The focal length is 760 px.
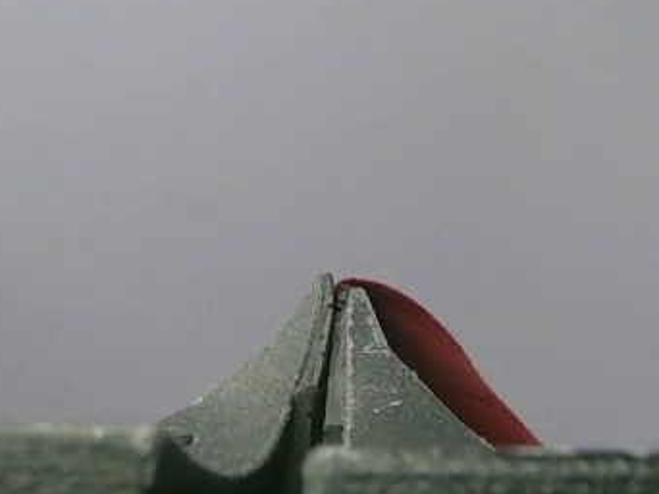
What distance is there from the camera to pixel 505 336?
72.9cm

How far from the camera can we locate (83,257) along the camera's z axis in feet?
2.099

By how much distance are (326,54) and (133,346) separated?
308mm

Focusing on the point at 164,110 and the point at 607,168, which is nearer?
the point at 164,110

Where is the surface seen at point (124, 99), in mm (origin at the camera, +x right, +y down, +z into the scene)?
(-174, -126, 647)

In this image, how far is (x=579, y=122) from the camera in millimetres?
750

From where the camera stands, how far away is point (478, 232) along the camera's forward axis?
72.3 cm

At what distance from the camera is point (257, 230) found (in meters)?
0.674

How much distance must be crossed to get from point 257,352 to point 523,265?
0.271 metres

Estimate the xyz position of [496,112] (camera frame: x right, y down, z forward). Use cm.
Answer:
(16.4, -13.2, 72.9)

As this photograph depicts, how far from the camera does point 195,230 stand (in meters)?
0.661

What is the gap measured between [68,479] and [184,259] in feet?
2.085

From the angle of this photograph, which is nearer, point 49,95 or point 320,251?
point 49,95

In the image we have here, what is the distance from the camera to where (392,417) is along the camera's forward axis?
8.3cm

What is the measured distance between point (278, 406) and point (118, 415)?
23.49 inches

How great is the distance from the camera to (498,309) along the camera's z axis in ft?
2.385

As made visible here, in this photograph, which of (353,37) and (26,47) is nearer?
(26,47)

